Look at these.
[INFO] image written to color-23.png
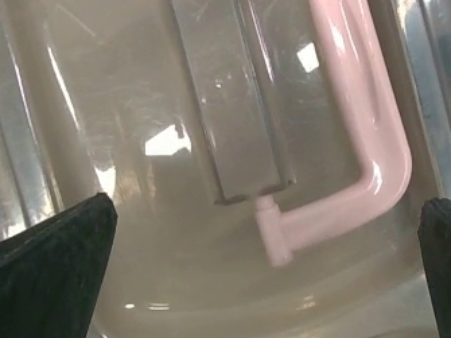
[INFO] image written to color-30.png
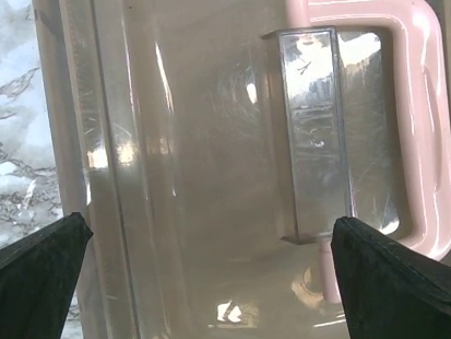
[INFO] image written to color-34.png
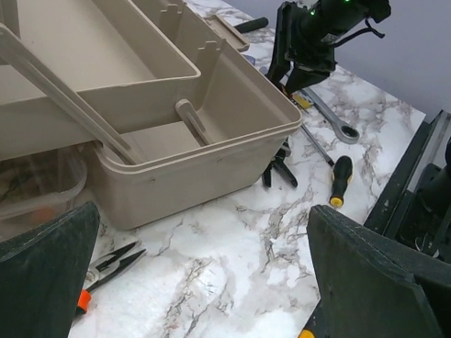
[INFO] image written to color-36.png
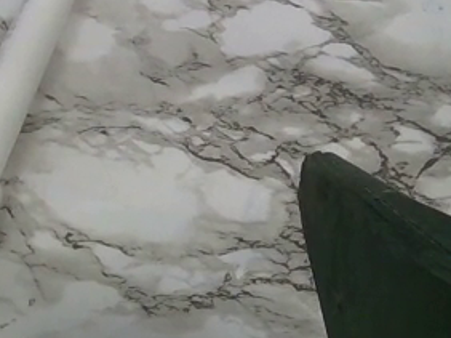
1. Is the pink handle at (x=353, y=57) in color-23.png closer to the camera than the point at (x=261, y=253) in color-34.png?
Yes
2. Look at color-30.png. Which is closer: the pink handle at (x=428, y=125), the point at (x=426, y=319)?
The point at (x=426, y=319)
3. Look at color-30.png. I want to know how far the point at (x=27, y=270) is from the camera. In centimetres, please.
About 10.5 centimetres
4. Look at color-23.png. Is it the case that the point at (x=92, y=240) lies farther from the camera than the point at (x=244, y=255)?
No
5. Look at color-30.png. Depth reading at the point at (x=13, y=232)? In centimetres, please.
About 35.7 centimetres
